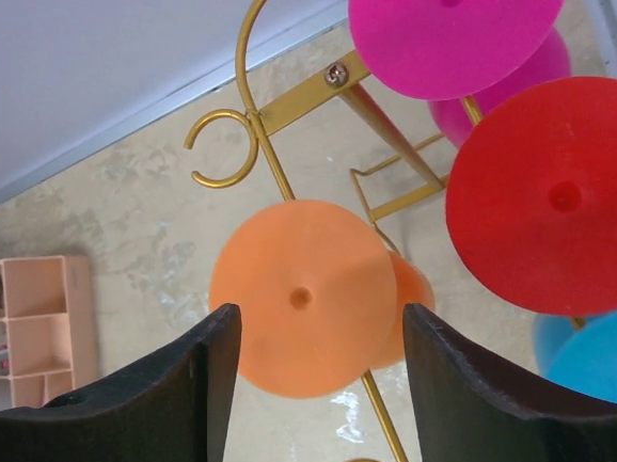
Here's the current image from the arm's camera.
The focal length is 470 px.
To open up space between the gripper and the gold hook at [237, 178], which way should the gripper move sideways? Right.
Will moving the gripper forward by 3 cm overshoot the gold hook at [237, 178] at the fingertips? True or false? False.
